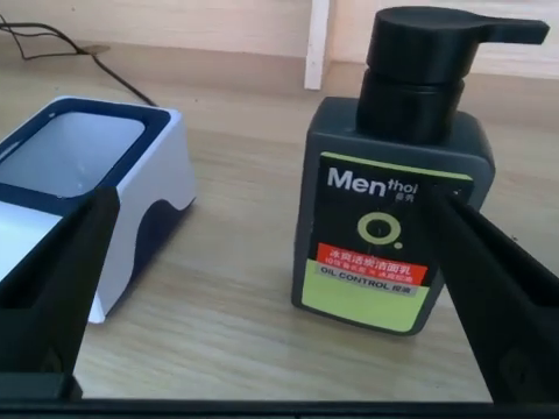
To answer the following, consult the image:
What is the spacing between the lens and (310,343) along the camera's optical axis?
0.645 feet

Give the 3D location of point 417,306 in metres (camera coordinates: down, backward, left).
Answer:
(0.046, -0.184, -0.064)

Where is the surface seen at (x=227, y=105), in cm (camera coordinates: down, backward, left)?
(-11.1, -40.1, 5.6)

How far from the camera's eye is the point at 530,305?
82mm

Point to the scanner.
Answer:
(68, 204)

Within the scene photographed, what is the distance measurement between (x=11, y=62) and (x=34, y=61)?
32 millimetres

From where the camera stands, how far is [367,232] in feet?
0.54

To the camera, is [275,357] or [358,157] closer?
[358,157]

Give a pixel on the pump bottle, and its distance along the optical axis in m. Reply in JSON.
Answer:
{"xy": [388, 233], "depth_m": 0.162}

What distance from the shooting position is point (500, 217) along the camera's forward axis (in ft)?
0.92

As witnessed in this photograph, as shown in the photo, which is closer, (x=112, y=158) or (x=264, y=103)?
(x=112, y=158)

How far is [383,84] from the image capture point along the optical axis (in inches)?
5.24

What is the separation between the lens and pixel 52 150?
20.9 cm

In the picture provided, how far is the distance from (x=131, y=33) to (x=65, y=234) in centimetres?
57.4

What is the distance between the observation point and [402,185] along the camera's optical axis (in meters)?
0.15

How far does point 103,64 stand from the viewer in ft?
1.56

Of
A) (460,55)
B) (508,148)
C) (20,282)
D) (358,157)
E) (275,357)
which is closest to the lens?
(20,282)

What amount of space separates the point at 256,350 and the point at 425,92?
13.9 cm

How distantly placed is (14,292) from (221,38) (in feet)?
1.73
